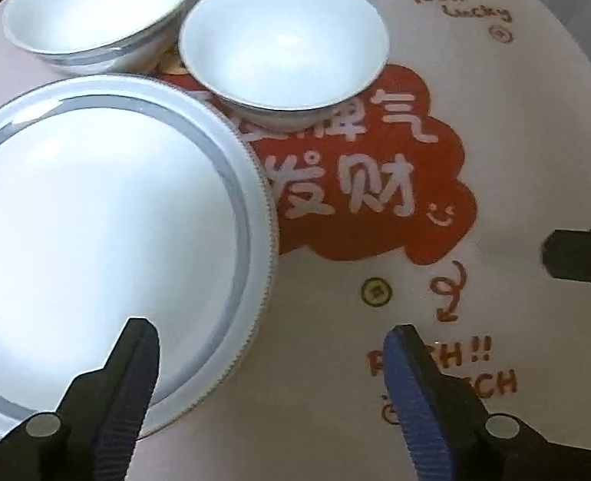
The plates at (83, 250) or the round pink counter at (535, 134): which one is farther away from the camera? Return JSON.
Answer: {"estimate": "round pink counter"}
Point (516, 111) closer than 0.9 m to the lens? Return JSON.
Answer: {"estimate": true}
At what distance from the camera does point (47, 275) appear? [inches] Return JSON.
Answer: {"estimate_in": 11.2}
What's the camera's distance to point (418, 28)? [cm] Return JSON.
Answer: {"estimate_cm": 44.0}
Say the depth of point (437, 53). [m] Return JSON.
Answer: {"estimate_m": 0.430}
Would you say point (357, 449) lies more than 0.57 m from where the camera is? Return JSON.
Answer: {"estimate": false}
